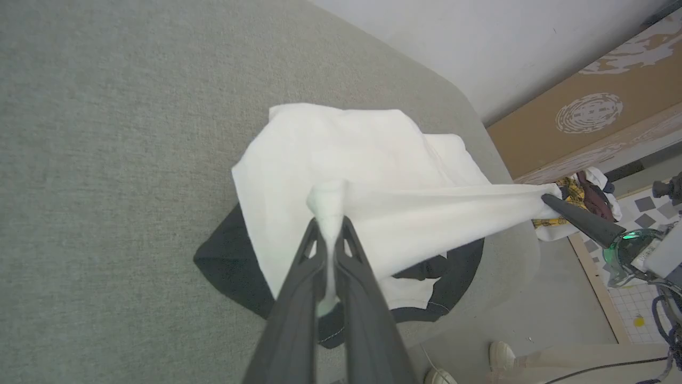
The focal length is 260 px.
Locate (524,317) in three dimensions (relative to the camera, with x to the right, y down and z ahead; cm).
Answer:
(76.0, 54.1, 105.7)

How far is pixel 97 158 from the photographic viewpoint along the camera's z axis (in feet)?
0.495

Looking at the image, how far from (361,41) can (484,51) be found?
0.569 metres

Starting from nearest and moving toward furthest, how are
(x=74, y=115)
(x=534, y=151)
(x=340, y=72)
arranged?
(x=74, y=115) → (x=340, y=72) → (x=534, y=151)

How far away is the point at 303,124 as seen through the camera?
8.24 inches

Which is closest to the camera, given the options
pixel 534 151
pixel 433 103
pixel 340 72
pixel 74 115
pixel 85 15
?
pixel 74 115

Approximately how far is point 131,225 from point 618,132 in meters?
1.207

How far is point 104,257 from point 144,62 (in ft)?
0.452

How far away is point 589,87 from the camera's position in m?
0.849

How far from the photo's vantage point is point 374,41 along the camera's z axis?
0.465m

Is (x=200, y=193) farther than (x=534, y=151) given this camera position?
No

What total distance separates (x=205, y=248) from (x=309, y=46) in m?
0.264

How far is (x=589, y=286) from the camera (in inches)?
62.83

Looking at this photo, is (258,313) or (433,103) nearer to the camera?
(258,313)

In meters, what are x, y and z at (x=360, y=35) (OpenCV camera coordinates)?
(0.037, -0.253, 0.440)

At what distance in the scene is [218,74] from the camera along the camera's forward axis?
21.9 cm

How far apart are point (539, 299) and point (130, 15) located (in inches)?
63.44

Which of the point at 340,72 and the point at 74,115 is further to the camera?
the point at 340,72

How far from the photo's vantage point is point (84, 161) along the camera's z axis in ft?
0.482

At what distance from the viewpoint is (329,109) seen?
23.5 cm

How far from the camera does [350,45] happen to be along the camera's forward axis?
39.1 cm

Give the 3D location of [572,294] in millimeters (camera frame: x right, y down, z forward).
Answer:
(1285, 596, 1398)

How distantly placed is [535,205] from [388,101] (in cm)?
21.9
